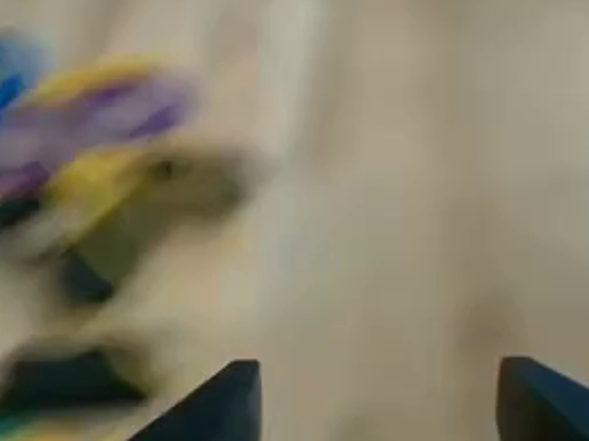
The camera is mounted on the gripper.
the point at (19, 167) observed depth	33.4 centimetres
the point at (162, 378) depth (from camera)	26.9 centimetres
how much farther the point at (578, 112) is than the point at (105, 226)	12.8 centimetres
